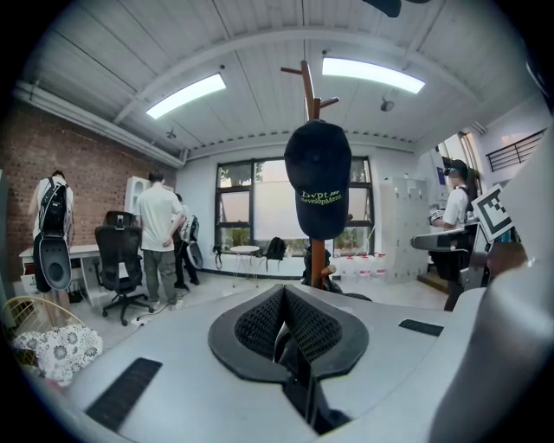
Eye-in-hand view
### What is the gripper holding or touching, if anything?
The gripper doesn't appear to be holding anything.

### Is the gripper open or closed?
The gripper looks closed or nearly closed, with its two dark fingers meeting at the tip.

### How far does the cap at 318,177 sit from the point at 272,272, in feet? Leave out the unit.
7.7

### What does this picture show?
A wide-angle view from a gripper shows a dark cap hanging on a wooden coat stand in a bright room with several people, desks, an office chair and large windows.

